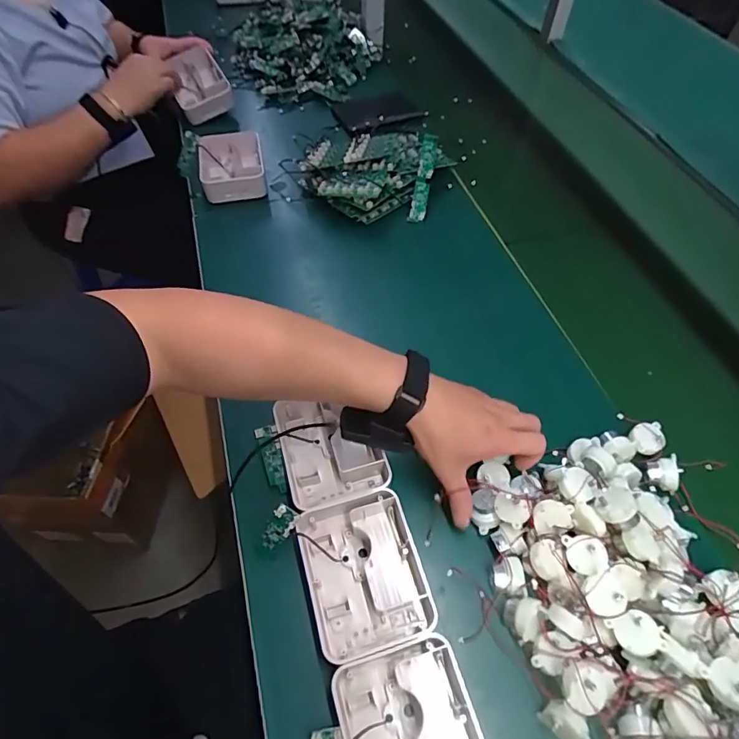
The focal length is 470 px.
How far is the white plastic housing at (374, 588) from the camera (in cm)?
43.1
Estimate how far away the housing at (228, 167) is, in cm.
77.8
